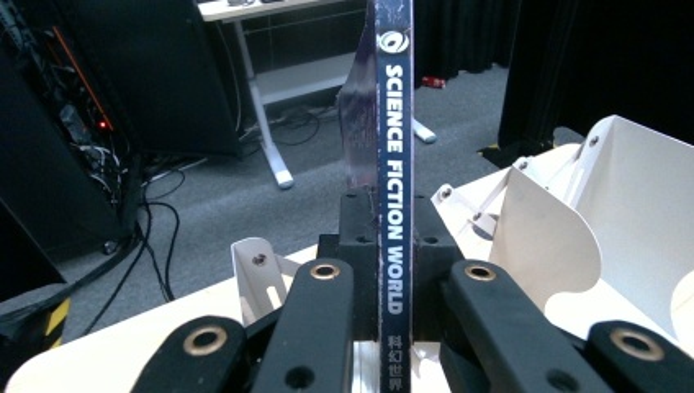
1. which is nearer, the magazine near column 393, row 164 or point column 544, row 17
the magazine near column 393, row 164
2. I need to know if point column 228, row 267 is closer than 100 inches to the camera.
yes
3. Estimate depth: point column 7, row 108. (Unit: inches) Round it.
41 inches
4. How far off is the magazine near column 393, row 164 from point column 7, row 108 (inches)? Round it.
55 inches
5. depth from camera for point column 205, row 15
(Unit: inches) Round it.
48 inches
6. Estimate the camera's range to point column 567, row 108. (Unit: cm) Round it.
134 centimeters
